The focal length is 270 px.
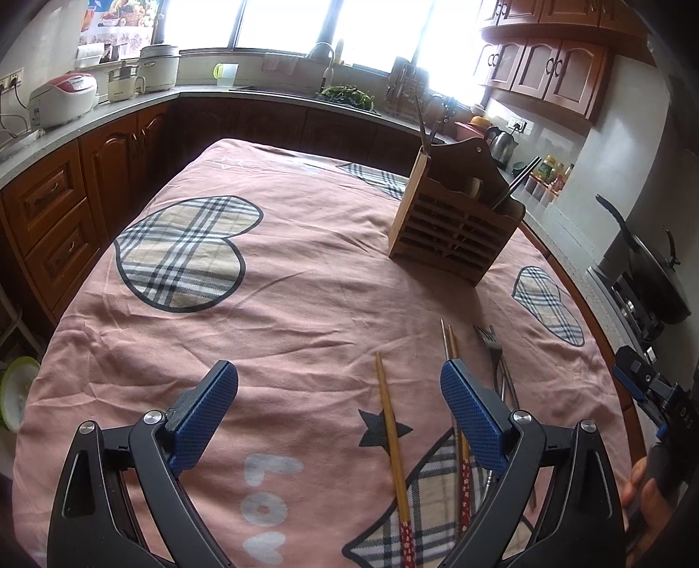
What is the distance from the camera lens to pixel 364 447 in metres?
0.167

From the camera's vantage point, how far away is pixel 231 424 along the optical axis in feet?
0.503

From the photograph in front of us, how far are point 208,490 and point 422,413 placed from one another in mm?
172

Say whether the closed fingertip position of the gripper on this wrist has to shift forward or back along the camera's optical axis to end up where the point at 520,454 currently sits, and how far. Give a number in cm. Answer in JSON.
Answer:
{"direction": "back", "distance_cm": 8.2}

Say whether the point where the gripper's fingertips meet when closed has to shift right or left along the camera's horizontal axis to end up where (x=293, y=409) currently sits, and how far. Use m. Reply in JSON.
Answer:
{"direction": "left", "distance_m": 0.030}

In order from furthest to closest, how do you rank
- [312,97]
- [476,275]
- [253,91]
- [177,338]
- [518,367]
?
[312,97], [253,91], [476,275], [518,367], [177,338]

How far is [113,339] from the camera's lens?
0.530ft

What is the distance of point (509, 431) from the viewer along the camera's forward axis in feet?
0.199

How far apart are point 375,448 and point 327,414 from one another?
44mm

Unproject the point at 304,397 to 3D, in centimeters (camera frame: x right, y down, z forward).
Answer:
(-2.3, 8.0, 18.2)

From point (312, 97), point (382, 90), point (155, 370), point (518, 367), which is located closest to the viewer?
point (155, 370)

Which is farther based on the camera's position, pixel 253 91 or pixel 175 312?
pixel 253 91

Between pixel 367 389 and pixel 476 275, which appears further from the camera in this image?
pixel 476 275

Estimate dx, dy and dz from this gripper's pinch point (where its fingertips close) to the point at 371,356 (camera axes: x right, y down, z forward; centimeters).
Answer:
(3.0, 2.6, 9.6)

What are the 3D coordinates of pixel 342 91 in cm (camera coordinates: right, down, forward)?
(3.6, -110.2, 124.0)

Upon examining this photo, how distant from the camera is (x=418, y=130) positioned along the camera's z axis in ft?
3.859

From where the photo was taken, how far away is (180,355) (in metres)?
0.175

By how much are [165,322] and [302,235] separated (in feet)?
0.622

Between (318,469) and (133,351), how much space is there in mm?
162

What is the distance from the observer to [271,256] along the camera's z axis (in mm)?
280

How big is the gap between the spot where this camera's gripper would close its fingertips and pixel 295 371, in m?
0.078

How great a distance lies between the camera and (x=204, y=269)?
241 millimetres

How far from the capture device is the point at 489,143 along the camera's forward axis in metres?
1.242

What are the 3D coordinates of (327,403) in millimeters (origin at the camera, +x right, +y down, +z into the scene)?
(-7, 85, 184)

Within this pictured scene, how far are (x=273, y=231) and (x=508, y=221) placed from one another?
294 millimetres

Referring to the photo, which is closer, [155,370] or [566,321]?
[155,370]

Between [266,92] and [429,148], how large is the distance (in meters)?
1.285
